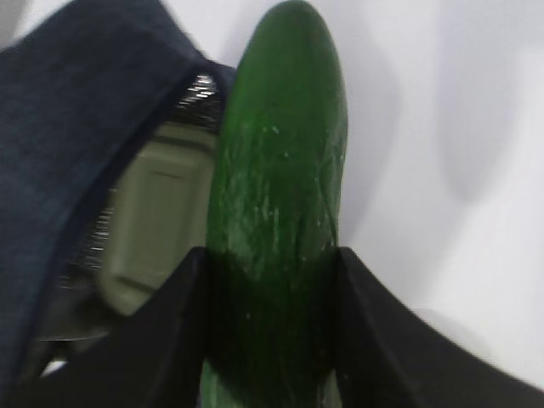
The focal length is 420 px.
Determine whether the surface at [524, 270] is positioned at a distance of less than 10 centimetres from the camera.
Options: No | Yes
No
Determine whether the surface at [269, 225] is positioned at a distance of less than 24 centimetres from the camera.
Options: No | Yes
Yes
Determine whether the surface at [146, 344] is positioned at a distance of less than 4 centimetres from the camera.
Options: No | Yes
No
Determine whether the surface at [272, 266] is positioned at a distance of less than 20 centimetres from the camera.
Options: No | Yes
Yes
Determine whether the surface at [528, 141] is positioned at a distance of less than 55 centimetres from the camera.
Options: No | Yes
Yes
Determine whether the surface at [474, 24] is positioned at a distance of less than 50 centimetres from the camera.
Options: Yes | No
Yes
